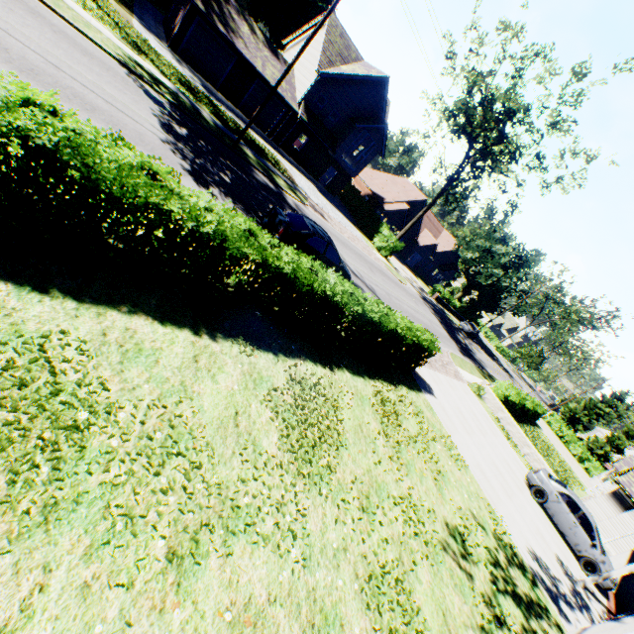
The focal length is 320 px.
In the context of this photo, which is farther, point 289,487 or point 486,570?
point 486,570

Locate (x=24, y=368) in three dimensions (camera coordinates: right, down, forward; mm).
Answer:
(-3515, 613, 3807)

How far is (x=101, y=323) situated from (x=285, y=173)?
2233 centimetres

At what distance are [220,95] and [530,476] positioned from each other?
112 feet

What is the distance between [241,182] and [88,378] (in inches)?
502

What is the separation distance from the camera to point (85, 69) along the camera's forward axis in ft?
34.5

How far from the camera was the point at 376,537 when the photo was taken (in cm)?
623

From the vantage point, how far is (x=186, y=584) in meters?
3.58

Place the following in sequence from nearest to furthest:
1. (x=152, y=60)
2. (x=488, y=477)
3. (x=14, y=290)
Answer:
1. (x=14, y=290)
2. (x=488, y=477)
3. (x=152, y=60)

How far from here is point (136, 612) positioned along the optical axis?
3148 millimetres

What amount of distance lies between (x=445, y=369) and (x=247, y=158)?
1773 cm

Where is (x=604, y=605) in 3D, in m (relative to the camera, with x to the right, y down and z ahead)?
(11.97, 12.01, 13.19)

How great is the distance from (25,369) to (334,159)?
3557 cm

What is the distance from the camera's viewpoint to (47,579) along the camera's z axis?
113 inches

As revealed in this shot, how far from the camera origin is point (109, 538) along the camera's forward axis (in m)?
3.37

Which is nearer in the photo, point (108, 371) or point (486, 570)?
point (108, 371)

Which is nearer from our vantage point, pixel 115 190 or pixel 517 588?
pixel 115 190

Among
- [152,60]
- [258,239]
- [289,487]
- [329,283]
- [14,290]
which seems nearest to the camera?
[14,290]

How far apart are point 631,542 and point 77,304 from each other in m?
31.4

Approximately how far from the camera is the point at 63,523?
10.5 ft

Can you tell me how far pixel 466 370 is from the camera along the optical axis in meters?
25.1

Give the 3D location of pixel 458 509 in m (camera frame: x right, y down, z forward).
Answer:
(4.19, 5.72, 9.41)

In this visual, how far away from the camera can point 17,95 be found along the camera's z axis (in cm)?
445
